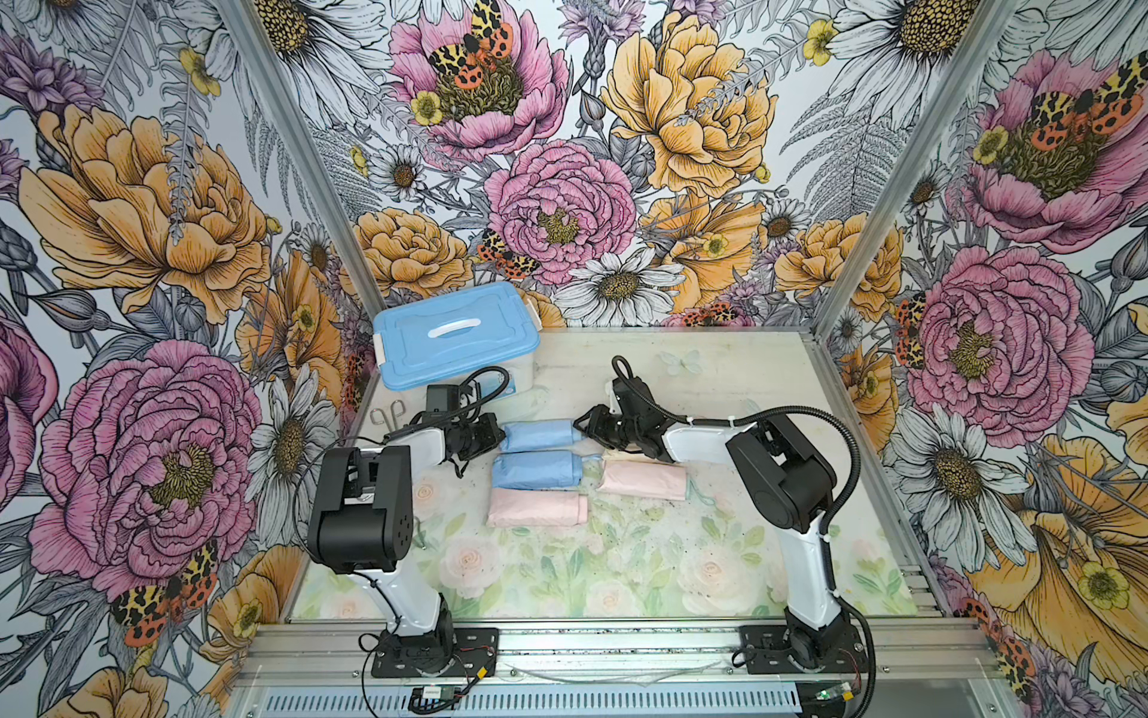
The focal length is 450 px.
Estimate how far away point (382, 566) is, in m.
0.500
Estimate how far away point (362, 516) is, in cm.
49.3
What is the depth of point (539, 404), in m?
1.089
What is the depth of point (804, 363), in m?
1.176
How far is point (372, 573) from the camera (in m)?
0.517
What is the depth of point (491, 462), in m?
0.960
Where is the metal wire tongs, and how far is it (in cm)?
(396, 400), 107.9 cm
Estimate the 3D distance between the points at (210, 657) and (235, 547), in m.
0.155
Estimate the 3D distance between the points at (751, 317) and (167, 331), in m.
1.215
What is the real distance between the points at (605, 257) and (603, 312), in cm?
17.5
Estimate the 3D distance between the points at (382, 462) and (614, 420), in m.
0.476
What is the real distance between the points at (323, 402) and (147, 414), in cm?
39.3
